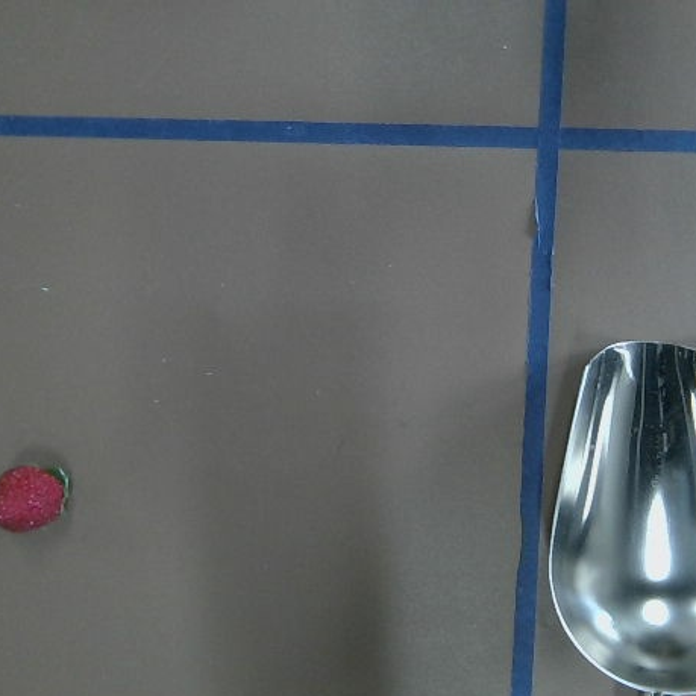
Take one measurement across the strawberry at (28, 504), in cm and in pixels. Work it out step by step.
Real size ≈ 3.1 cm
Edges: (28, 464), (28, 531)
Apparent size = 531 − 464 = 67 px
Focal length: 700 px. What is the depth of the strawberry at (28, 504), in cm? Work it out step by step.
Depth = focal length × real size / apparent size = 700 × 3.1 / 67 = 32.4 cm
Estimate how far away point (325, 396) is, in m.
0.34
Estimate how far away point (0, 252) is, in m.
0.34
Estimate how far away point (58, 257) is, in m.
0.34
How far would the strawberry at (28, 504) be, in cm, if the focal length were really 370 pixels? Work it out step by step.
Depth = focal length × real size / apparent size = 370 × 3.1 / 67 = 17.1 cm
